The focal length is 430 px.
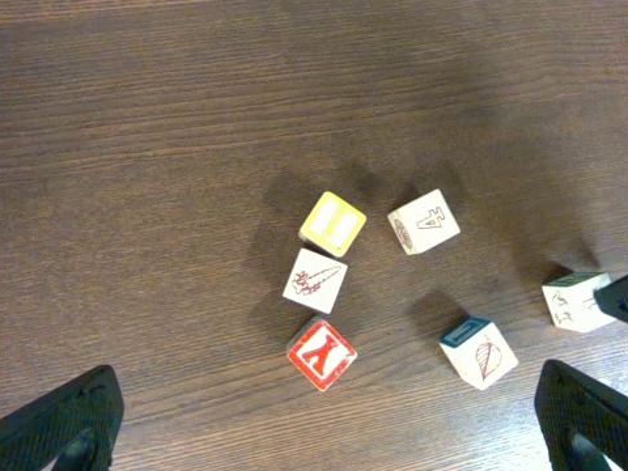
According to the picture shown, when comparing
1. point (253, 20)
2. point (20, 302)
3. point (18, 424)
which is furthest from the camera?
point (253, 20)

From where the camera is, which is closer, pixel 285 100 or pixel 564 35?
pixel 285 100

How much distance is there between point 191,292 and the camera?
273 millimetres

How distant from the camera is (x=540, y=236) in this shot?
293 mm

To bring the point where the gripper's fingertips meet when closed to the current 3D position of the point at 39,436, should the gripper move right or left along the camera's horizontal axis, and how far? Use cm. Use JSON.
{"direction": "left", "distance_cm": 4.9}

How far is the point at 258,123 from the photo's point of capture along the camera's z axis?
0.941ft

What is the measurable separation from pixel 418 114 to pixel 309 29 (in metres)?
0.10

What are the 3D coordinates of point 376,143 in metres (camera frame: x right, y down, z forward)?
(0.043, -0.063, 0.291)

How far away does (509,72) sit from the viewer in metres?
0.30

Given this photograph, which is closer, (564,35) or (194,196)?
(194,196)

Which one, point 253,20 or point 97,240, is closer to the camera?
point 97,240

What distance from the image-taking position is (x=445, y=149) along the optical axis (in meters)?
0.29

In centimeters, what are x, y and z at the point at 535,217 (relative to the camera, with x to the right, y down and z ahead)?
(15.8, -1.3, 29.4)

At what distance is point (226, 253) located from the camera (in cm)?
27.7

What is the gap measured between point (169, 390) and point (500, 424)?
0.714 ft

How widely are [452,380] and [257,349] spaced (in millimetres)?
131

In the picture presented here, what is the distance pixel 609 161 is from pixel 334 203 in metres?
0.21

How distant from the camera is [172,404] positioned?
0.872 feet

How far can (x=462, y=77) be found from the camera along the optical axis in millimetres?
301

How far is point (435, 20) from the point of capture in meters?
0.30

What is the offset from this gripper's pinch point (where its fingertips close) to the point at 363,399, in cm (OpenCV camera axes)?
(2.9, 7.3, 17.9)

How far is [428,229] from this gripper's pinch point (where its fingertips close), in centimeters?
17.8

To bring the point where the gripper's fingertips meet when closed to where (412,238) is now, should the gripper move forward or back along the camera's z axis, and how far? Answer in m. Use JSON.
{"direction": "forward", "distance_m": 0.161}

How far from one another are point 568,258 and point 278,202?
0.684 ft

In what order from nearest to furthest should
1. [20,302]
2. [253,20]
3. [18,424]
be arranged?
1. [18,424]
2. [20,302]
3. [253,20]

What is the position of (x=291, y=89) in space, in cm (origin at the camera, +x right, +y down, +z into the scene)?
(-1.5, -10.0, 29.1)

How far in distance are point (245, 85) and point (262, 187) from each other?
0.233 feet
